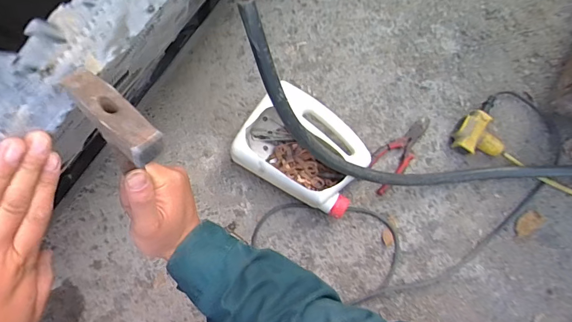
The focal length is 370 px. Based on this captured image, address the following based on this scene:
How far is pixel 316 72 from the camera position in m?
0.775

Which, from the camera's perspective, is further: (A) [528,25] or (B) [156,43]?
(A) [528,25]

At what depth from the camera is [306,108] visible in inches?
27.47

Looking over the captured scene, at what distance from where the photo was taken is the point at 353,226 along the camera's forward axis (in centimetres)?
70.9

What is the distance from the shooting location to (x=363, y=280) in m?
0.686

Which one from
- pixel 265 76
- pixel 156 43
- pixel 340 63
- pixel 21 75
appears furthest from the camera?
pixel 340 63

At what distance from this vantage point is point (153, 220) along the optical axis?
1.118 feet

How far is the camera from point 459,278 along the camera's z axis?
700 mm

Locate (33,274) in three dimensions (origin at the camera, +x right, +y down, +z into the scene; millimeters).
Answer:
(-204, 91, 293)

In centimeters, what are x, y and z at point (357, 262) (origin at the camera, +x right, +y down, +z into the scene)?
(13.0, 18.7, 69.3)

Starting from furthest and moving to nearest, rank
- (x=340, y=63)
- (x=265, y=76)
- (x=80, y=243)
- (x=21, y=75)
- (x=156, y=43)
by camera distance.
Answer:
(x=340, y=63)
(x=80, y=243)
(x=265, y=76)
(x=156, y=43)
(x=21, y=75)

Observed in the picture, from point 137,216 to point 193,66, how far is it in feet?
1.650

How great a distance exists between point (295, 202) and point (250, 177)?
100 mm

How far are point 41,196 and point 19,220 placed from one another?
0.88 inches

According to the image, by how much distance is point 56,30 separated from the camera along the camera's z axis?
0.809 ft

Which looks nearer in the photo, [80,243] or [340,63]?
[80,243]

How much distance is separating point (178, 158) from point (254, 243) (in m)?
0.225

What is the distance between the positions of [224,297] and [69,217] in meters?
0.475

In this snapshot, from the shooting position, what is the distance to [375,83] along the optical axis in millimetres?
775

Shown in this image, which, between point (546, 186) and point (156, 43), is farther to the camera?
point (546, 186)

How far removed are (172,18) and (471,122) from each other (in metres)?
0.594

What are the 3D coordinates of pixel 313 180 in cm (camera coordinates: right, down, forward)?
(5.1, 3.6, 70.5)

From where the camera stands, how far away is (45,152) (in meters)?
0.275
